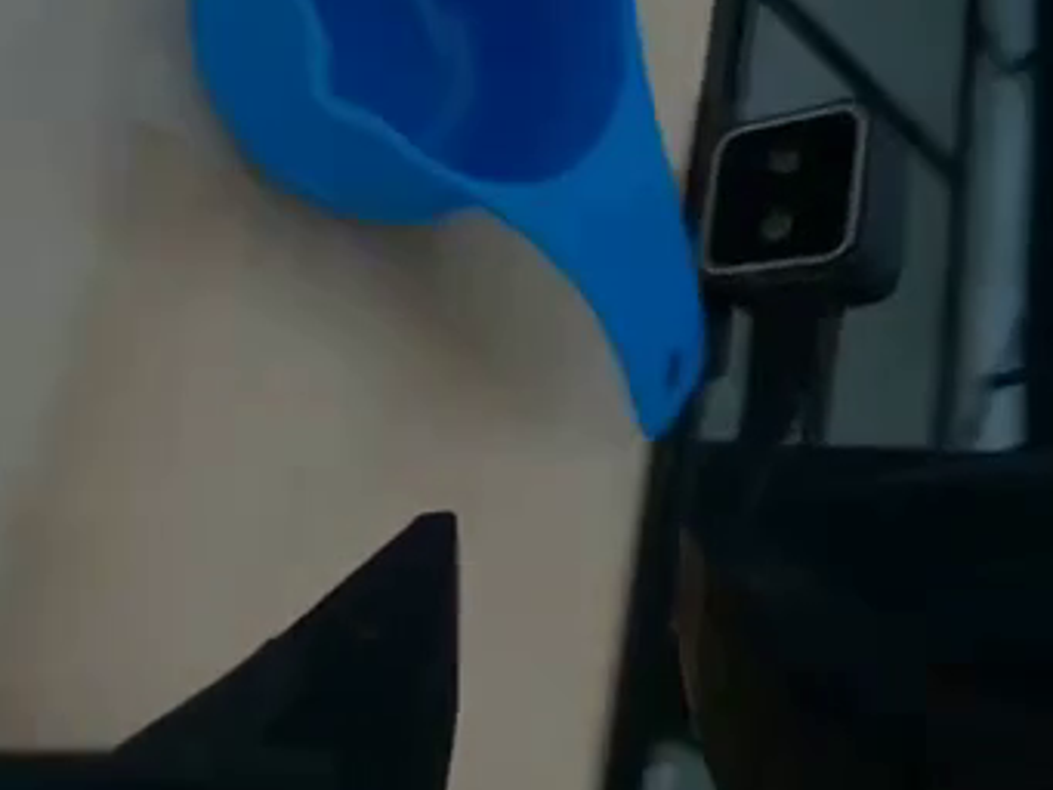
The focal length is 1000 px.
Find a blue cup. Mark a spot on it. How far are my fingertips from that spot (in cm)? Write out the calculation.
Where the fingertips would meet: at (580, 566), depth ≈ 11.0 cm
Blue cup: at (415, 20), depth ≈ 21.8 cm
Ahead = object depth - fingertip depth = 21.8 - 11.0 = 10.8 cm
Right of the fingertips ≈ -2.6 cm
Down from the fingertips ≈ -10.0 cm
Straight-line distance = √(ahead² + right² + down²) = √(10.8² + (-2.6)² + (-10.0)²) = 14.9 cm
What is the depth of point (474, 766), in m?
0.222
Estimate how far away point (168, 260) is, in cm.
18.3
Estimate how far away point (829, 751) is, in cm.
6.9
